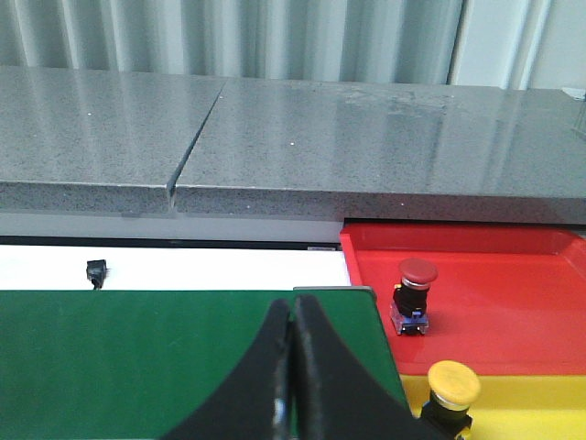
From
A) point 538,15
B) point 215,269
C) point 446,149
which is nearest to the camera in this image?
point 215,269

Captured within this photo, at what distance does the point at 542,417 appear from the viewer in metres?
0.393

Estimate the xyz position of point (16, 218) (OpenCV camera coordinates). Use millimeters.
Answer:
(-350, 12, 582)

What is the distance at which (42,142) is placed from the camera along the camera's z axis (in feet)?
2.157

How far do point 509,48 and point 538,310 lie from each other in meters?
0.791

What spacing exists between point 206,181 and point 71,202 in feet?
0.542

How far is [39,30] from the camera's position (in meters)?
1.079

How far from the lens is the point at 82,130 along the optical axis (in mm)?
709

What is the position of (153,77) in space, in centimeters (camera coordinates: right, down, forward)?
(-31.6, -30.4, 104.4)

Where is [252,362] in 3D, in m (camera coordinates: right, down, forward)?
(-0.007, 0.028, 0.082)

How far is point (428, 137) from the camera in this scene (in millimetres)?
763

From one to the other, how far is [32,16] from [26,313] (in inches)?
37.00

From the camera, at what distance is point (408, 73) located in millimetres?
1145

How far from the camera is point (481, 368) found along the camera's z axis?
0.401 meters

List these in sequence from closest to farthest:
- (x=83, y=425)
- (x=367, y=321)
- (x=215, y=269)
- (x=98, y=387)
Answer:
1. (x=83, y=425)
2. (x=98, y=387)
3. (x=367, y=321)
4. (x=215, y=269)

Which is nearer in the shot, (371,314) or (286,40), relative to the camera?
(371,314)

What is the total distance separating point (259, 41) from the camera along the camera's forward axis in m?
1.122

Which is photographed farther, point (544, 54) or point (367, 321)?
point (544, 54)

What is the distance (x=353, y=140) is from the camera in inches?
28.77

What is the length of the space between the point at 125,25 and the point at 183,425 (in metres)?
1.171

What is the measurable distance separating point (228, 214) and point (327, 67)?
2.194 ft

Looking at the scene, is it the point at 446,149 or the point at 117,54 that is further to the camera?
the point at 117,54

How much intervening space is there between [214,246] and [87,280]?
0.161m
